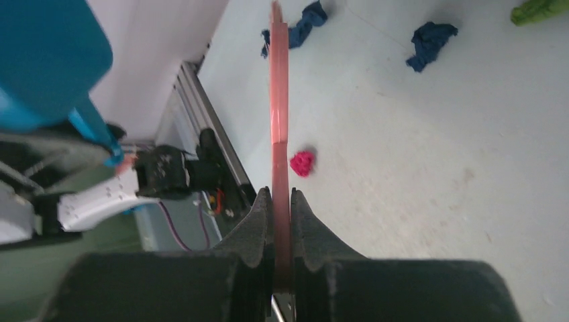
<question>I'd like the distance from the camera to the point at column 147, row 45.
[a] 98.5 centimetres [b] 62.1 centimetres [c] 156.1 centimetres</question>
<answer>b</answer>
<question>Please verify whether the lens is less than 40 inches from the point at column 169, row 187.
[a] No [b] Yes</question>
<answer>b</answer>
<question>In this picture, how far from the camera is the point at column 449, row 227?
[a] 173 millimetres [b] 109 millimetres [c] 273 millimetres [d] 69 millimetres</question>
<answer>c</answer>
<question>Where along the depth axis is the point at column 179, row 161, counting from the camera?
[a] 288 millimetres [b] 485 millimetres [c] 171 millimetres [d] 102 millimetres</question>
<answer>b</answer>
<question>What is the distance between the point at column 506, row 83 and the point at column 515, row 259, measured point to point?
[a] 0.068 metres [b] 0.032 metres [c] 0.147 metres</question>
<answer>c</answer>
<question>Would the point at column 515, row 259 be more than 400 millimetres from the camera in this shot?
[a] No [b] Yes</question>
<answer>a</answer>
